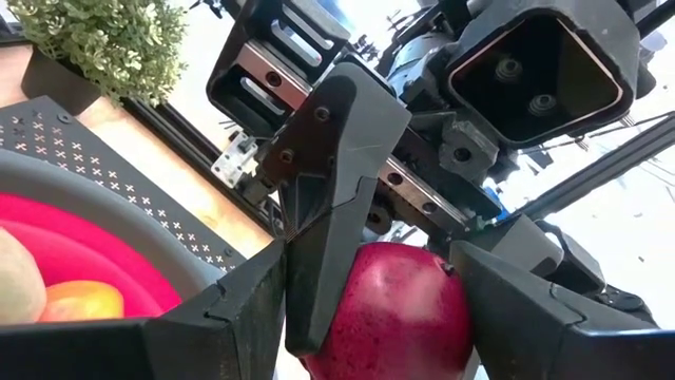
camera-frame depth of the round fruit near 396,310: 8.2 cm
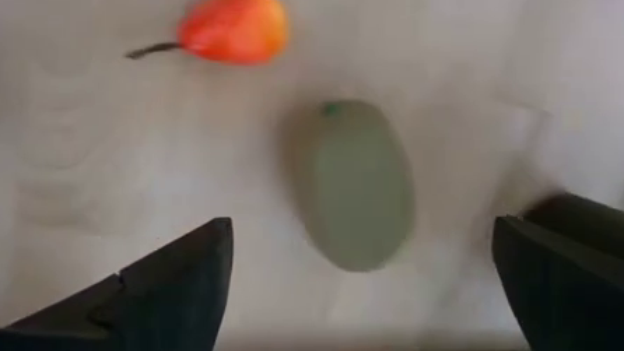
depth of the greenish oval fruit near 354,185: 16.8 cm
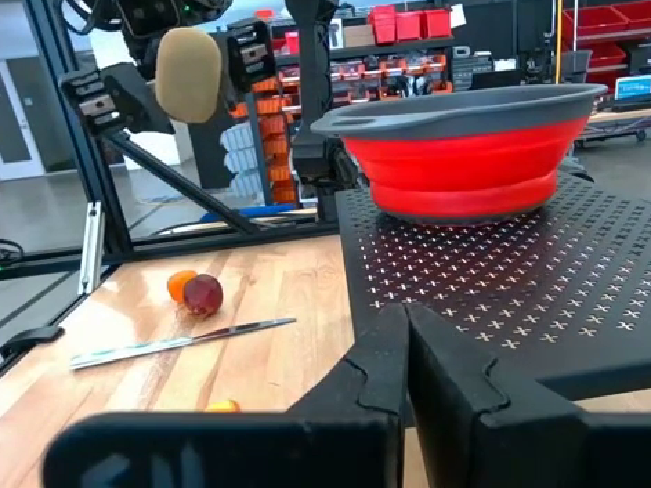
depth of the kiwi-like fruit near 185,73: 34.8 cm
